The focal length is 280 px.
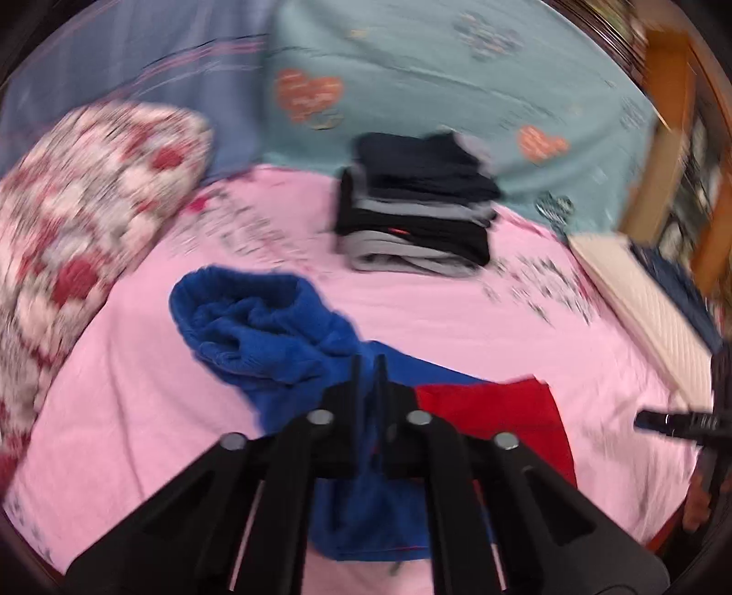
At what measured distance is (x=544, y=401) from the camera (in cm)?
23.6

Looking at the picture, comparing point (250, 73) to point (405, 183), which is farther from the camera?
point (250, 73)

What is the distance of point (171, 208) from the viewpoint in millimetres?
389

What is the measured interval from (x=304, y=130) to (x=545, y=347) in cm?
66.2

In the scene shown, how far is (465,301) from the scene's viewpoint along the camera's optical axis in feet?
1.366

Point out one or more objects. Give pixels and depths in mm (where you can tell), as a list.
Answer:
- floral pillow (78, 220)
- teal sheet (412, 69): 465 mm

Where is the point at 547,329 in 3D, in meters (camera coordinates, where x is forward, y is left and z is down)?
(0.407, -0.313, 0.066)

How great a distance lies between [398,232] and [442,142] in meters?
0.192

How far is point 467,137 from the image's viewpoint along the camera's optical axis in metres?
0.416

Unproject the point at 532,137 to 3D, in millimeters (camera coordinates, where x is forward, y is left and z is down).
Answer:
(549, -430, -396)

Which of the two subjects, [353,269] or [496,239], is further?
[496,239]

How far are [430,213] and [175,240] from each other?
1.328 feet

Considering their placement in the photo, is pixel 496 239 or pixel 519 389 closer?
pixel 519 389

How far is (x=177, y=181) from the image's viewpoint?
0.385m

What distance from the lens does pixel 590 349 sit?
390 mm

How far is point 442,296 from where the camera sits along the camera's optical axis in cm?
41.4

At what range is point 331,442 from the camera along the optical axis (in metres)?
0.070

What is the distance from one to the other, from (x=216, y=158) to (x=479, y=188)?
536 millimetres
